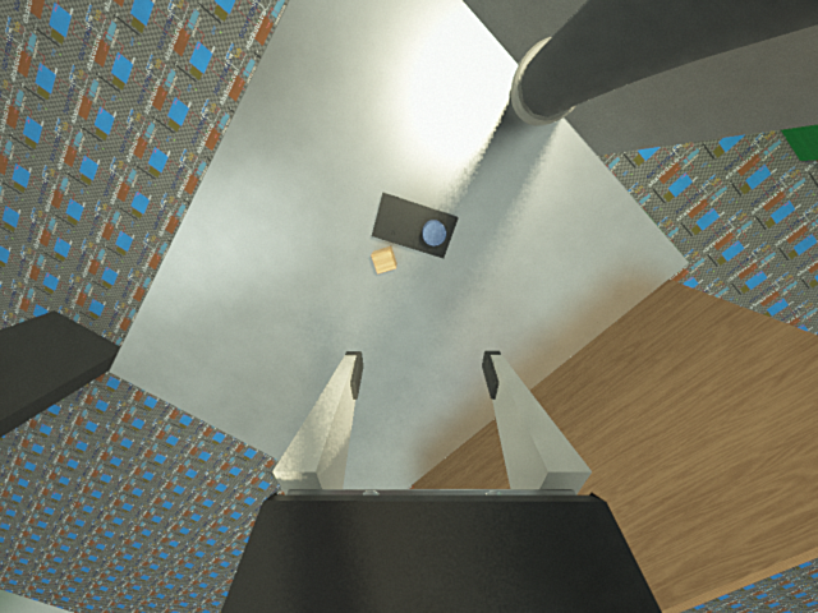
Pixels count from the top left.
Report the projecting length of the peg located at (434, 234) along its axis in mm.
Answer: 27
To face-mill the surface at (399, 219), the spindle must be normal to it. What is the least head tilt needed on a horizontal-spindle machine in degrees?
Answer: 90
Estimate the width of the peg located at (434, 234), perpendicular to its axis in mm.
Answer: 32
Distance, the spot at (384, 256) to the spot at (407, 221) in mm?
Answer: 62
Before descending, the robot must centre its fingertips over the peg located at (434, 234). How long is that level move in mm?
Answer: 29
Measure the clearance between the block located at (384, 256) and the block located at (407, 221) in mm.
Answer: 9
